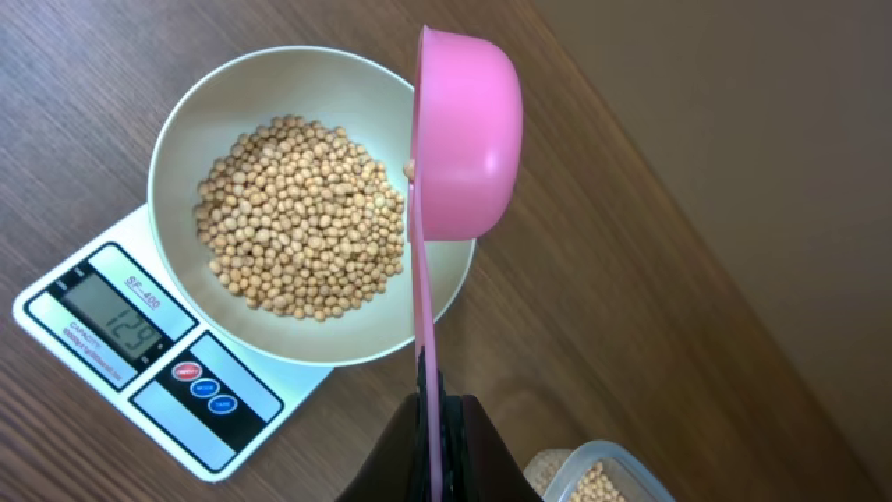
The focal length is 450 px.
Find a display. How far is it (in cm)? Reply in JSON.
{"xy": [91, 299], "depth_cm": 25.0}
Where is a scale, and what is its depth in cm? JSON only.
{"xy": [209, 395], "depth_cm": 26.7}
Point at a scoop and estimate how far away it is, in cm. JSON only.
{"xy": [468, 106], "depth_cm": 12.7}
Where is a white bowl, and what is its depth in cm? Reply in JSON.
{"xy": [317, 82], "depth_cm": 26.2}
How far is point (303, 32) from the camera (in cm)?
34.6
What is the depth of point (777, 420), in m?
0.532
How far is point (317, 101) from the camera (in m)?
0.275
